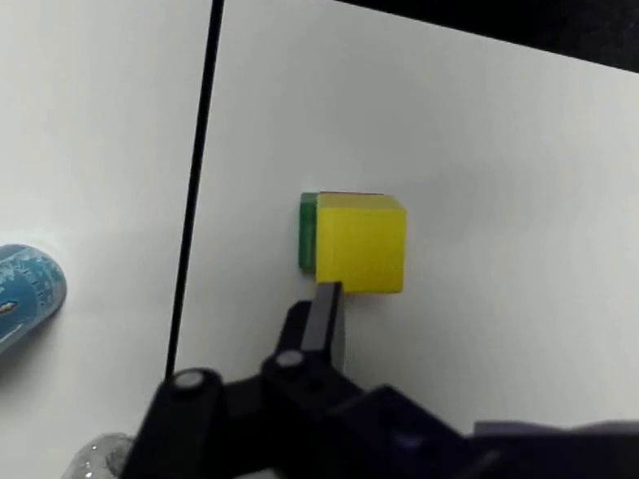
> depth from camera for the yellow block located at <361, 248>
The depth is 0.31 meters.
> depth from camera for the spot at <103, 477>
The depth is 0.46 meters.
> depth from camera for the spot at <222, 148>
The depth is 0.45 meters.
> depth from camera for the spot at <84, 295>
The depth is 0.48 meters.
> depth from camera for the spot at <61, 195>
The depth is 0.46 meters.
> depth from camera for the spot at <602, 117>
The depth is 0.44 meters.
